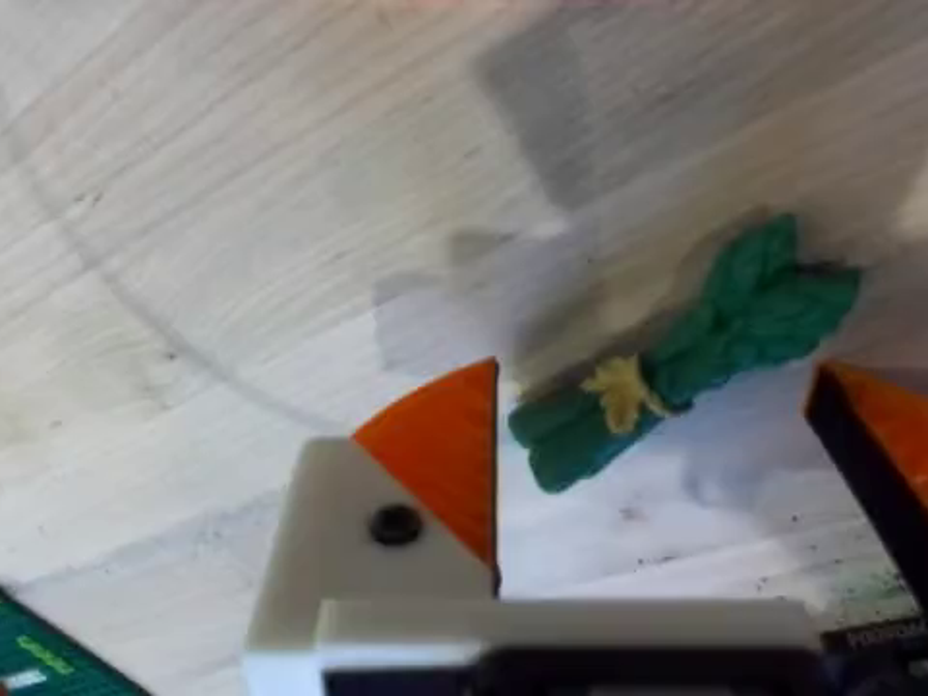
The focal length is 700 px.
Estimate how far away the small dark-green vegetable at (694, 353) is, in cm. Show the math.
True size: about 9.3 cm
Endpoints: (534, 478), (813, 263)
Apparent size = sqrt((813 - 534)^2 + (478 - 263)^2) = 352 px
Depth = focal length * true size / apparent size = 700 * 9.3 / 352 = 18.5 cm
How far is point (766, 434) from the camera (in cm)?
21.2
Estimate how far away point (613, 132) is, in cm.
16.4
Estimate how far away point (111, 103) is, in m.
0.18
